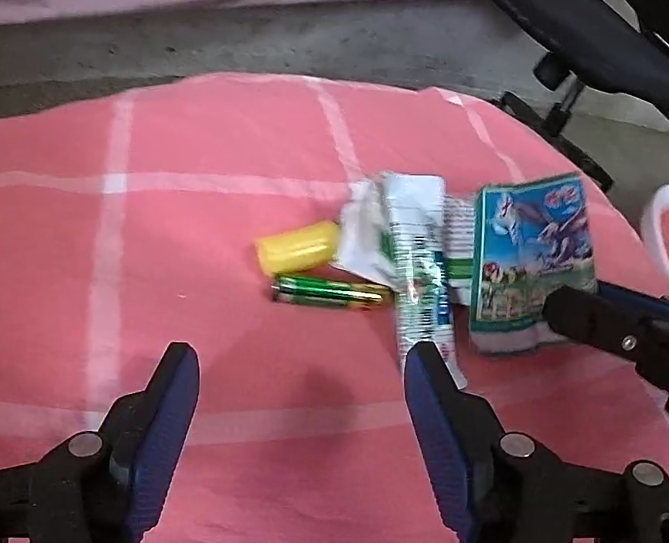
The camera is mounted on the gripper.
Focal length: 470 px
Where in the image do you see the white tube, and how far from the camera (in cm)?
(418, 277), 16.1cm
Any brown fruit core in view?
no
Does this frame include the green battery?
yes
